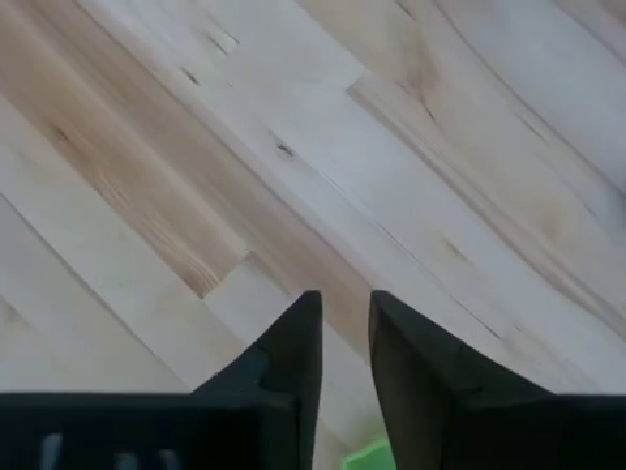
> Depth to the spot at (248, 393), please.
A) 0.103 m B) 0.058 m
B
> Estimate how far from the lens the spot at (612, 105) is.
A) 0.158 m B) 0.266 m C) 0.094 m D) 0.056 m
B
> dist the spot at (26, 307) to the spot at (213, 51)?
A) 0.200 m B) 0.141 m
A
